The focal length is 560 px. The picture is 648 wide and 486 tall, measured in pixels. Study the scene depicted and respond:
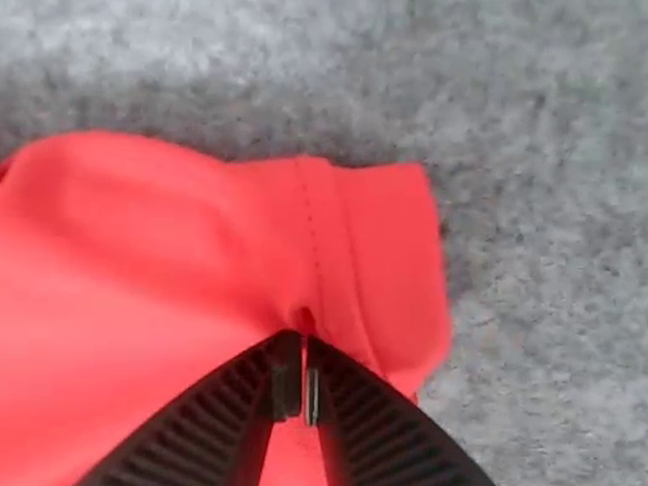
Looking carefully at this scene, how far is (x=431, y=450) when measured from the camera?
9.2 centimetres

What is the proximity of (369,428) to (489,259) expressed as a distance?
49 mm

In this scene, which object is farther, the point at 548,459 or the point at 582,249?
the point at 548,459

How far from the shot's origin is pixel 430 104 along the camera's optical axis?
111 mm

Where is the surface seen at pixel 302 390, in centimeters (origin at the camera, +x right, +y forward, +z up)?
(-0.5, 12.5, -3.3)

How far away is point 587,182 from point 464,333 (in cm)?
4.4

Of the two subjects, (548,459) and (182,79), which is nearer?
(182,79)

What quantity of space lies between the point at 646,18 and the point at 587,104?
0.057 feet

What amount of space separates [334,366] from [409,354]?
1.8cm

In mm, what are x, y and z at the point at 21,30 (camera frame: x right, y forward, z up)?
(-57, 110, 40)

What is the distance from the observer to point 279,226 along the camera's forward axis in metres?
0.115

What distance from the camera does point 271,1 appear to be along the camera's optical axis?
0.345 ft

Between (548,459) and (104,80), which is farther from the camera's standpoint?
(548,459)

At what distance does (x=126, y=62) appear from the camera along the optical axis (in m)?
0.112

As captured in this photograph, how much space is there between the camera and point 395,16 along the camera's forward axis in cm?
10.5

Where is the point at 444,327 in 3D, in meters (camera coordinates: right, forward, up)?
(0.027, 0.124, -0.019)

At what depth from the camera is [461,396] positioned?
0.468 ft

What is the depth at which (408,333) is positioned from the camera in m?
0.123

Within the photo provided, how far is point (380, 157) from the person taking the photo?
0.116m

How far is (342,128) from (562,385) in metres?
0.085

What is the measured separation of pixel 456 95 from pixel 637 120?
0.036 meters
